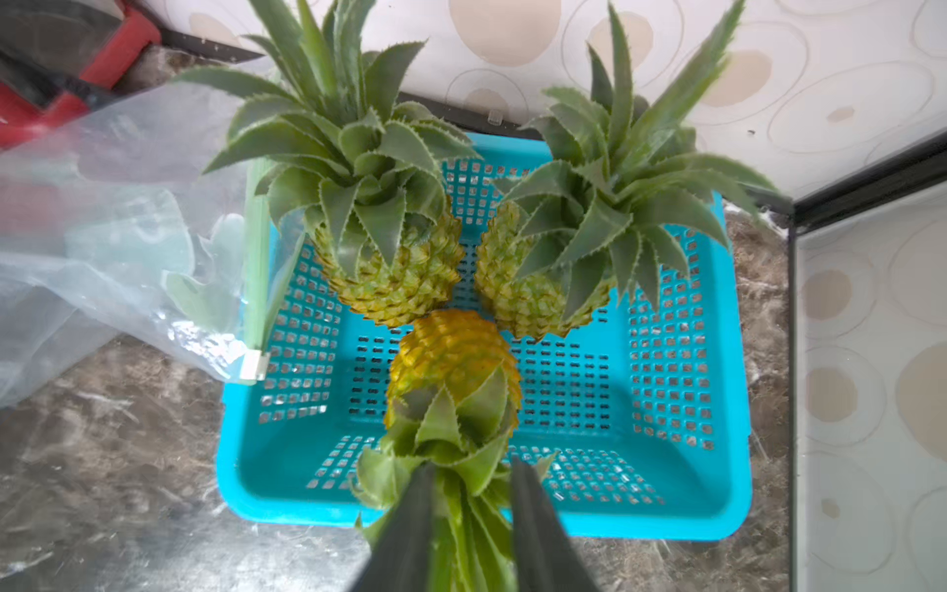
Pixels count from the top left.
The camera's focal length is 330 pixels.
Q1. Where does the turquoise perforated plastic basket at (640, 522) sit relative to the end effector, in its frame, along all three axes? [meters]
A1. 0.110 m to the right, 0.135 m down and 0.071 m forward.

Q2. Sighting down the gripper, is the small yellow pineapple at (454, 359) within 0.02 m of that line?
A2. No.

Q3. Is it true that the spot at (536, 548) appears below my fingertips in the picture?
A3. Yes.

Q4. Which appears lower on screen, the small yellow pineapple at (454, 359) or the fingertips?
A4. The fingertips.

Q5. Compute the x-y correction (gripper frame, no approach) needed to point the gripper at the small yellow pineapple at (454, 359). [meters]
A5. 0.012 m to the left and 0.037 m down.

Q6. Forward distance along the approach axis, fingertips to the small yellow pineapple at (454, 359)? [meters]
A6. 0.103 m.

